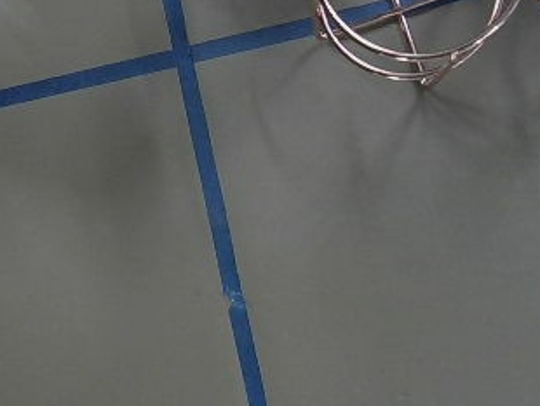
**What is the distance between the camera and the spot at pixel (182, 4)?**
44.0 cm

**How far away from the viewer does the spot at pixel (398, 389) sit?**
43.2 cm

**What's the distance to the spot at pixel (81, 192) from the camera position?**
44.7 cm

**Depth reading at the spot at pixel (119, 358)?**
44.6 cm

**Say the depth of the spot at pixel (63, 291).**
44.8 cm

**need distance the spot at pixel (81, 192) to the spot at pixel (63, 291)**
5.6 cm

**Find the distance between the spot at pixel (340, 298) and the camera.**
43.4 cm

